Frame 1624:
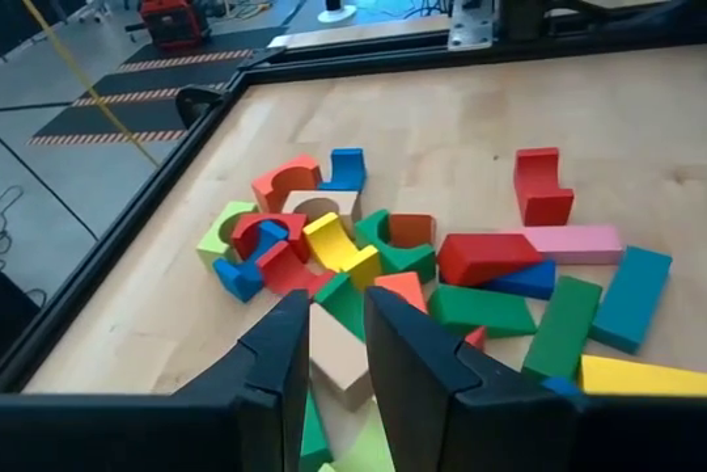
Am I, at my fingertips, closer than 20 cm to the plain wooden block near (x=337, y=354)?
Yep.
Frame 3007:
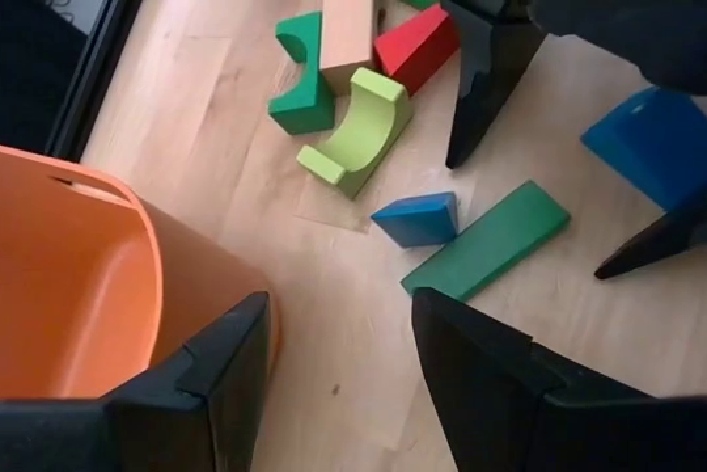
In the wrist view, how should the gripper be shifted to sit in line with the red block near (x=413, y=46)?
Right: 4.7 cm / up: 7.4 cm.
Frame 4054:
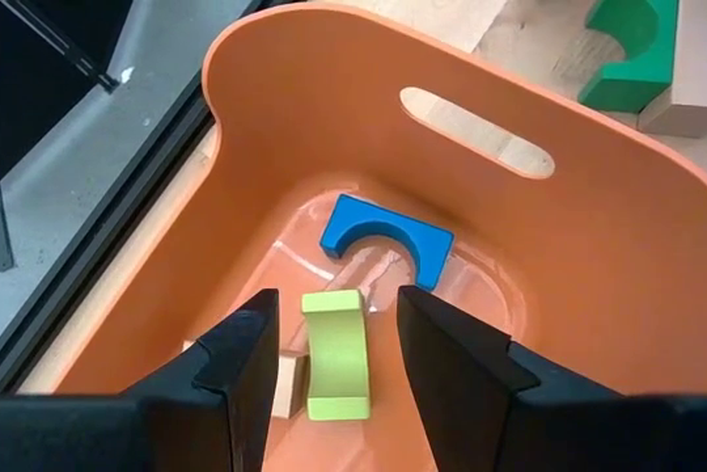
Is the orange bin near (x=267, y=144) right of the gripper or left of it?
Left.
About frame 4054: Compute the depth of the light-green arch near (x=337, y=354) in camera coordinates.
21.3 cm.
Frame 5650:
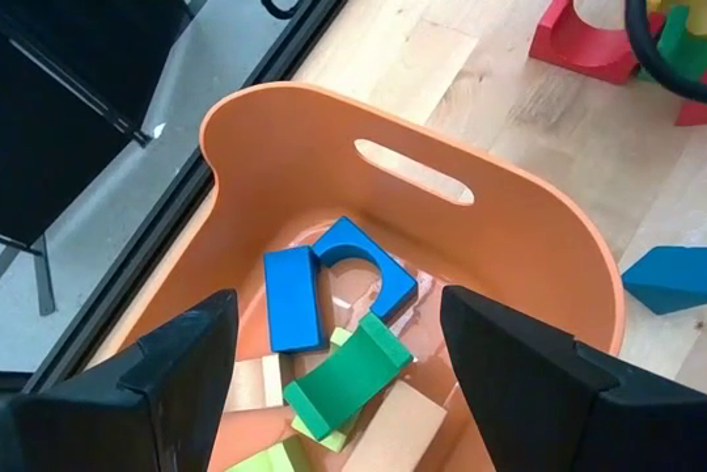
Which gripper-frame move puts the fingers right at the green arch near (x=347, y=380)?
Right: 1.5 cm / down: 8.5 cm / forward: 8.2 cm.
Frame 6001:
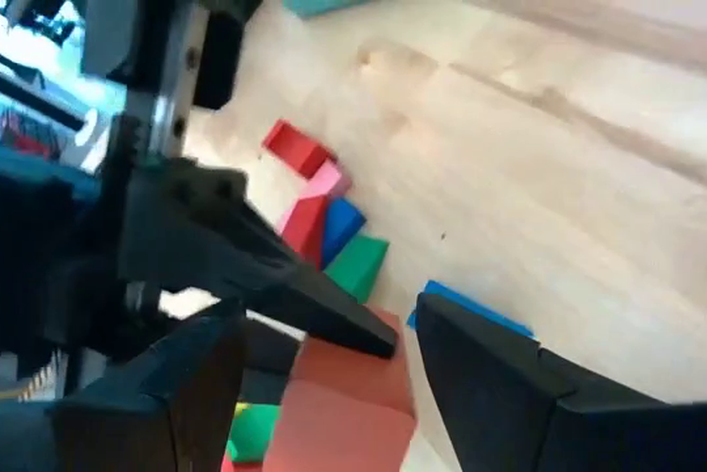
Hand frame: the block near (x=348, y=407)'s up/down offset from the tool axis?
Down: 1.2 cm.
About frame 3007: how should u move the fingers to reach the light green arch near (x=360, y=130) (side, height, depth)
Right: 2.4 cm / up: 3.2 cm / forward: 14.5 cm.
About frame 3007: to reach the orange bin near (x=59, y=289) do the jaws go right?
Nope.
